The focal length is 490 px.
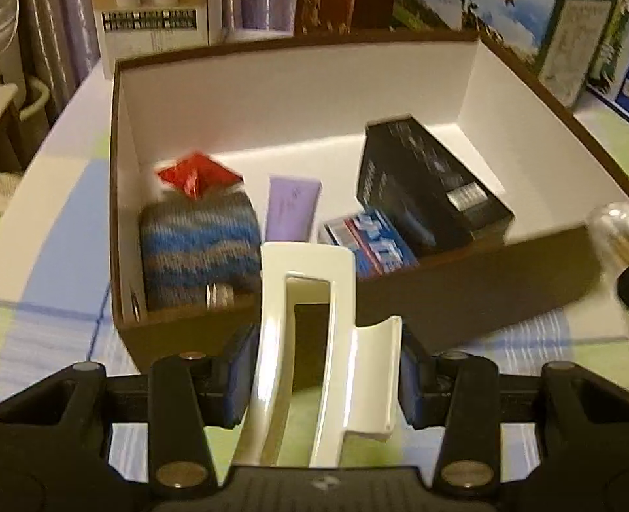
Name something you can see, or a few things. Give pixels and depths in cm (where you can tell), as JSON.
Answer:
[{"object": "brown box", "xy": [475, 304], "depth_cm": 29.5}, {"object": "black box", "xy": [429, 186], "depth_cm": 33.1}, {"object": "checked tablecloth", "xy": [30, 324], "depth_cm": 32.8}, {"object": "red wrapper", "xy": [196, 174], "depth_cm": 39.1}, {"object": "white hair clip", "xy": [306, 343]}, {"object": "purple tube", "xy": [293, 209], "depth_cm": 38.8}]

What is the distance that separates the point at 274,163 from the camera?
45.1 cm

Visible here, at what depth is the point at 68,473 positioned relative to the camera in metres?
0.058

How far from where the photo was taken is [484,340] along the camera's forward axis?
35.2cm

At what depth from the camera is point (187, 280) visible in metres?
0.334

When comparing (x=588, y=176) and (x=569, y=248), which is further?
(x=588, y=176)

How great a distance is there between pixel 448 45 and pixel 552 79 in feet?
0.510

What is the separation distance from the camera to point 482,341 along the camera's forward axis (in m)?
0.351

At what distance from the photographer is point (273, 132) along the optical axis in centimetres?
45.0

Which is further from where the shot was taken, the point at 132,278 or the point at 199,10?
the point at 199,10

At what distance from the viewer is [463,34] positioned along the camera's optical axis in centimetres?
41.8

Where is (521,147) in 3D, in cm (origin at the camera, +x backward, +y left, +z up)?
(-41.3, -19.1, 9.8)

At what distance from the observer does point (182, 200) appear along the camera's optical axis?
14.96 inches

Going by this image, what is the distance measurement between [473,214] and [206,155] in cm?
23.1

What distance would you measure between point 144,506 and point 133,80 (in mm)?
374

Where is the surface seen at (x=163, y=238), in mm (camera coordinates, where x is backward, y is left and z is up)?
(-351, 113, 12)

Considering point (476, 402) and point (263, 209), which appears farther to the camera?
point (263, 209)

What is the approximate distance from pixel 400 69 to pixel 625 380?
34.5 cm
